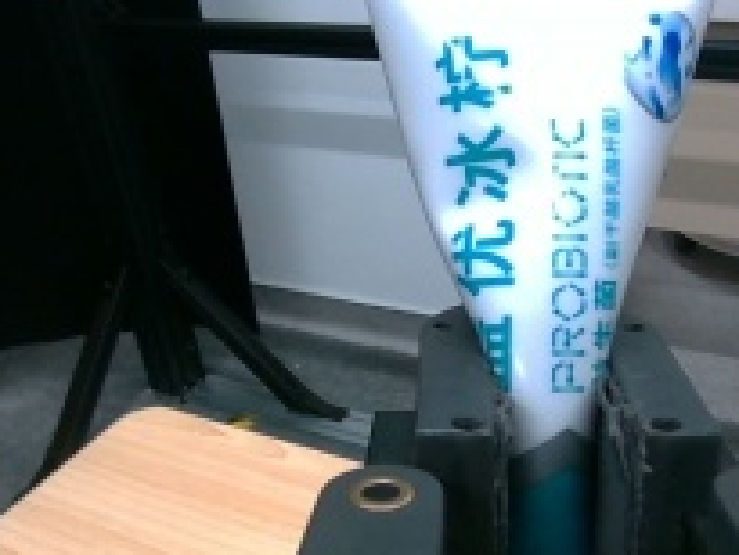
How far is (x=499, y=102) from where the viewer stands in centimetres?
8.1

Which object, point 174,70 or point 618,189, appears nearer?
point 618,189

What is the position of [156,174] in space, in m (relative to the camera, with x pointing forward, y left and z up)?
(1.482, 0.378, 0.183)

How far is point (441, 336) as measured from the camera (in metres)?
0.095

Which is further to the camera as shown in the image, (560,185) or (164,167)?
(164,167)

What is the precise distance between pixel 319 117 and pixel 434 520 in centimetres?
150.8

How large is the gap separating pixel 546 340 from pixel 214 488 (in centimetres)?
42.6

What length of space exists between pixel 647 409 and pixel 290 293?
1737 mm

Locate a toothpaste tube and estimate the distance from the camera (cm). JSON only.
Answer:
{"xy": [542, 120], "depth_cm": 8.1}

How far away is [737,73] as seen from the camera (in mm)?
846

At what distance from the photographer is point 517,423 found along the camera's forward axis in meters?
0.088

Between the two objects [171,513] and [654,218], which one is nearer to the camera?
[171,513]

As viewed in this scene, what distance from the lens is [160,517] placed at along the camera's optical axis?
46.5cm

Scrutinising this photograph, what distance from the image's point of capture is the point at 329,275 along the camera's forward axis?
5.640ft

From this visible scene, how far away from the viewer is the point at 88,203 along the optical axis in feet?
5.421

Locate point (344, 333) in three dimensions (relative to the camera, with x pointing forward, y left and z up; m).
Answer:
(1.757, 0.050, -0.126)

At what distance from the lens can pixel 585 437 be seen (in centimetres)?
8.8

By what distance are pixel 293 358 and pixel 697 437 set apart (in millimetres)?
1661
